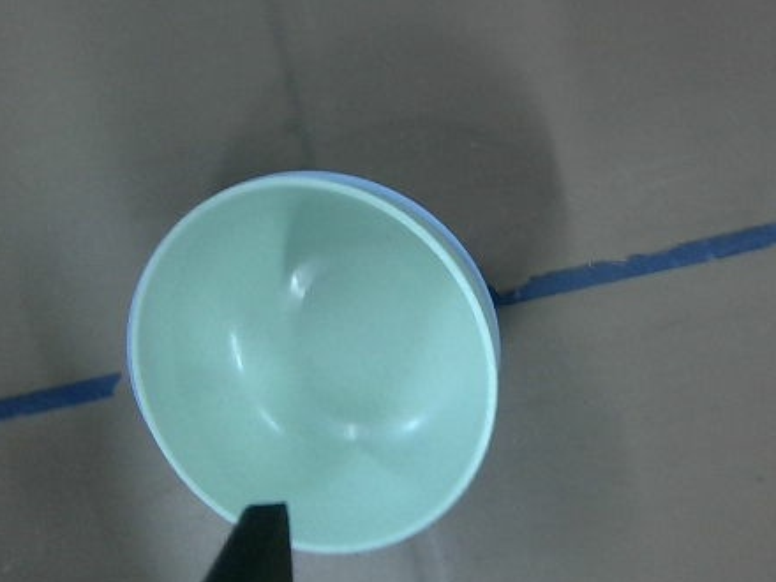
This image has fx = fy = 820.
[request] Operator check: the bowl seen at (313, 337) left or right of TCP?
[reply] Left
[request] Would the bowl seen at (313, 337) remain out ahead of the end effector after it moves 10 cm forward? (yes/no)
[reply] Yes
